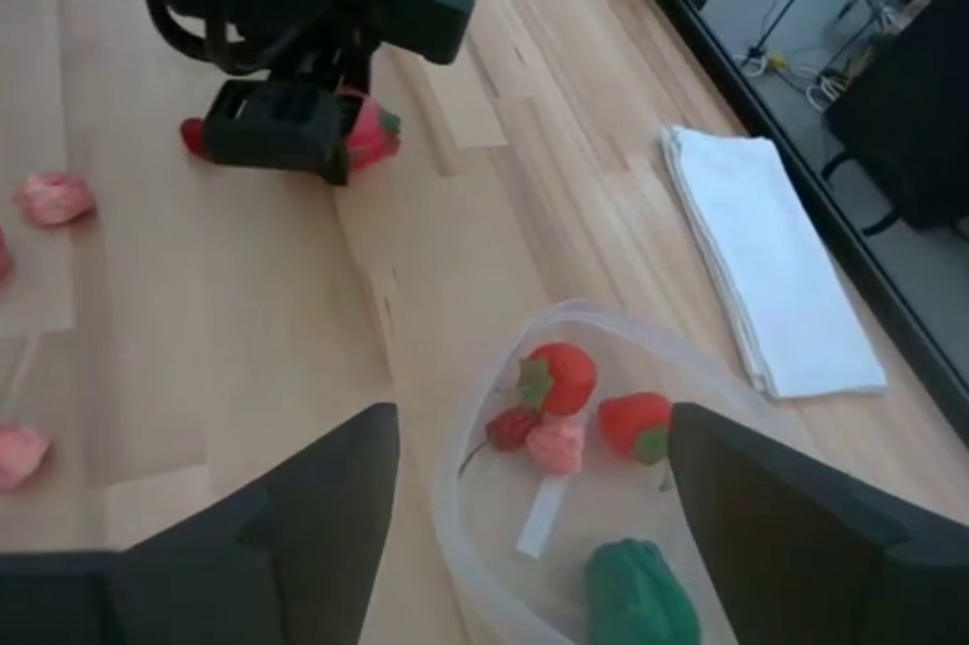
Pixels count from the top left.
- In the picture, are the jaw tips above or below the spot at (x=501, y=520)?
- above
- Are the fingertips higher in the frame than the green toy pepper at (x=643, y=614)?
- yes
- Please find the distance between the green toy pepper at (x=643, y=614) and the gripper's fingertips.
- ~6.9 inches
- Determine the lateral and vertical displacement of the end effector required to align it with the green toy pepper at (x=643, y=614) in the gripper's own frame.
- right: 2.1 inches, down: 5.6 inches
